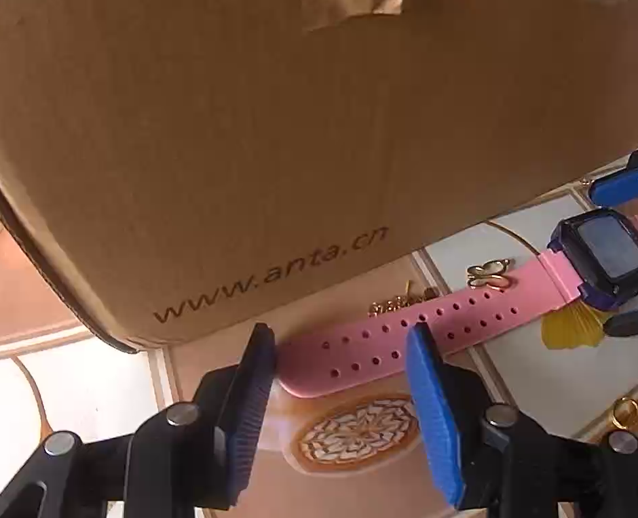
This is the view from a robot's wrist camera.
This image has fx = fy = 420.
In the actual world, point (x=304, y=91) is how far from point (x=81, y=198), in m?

0.049 m

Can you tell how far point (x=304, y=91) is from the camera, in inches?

2.9 in

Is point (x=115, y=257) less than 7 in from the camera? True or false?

True

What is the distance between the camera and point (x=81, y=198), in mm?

72 mm

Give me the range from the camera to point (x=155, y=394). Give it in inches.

4.6 in

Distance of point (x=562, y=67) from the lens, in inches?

3.8 in

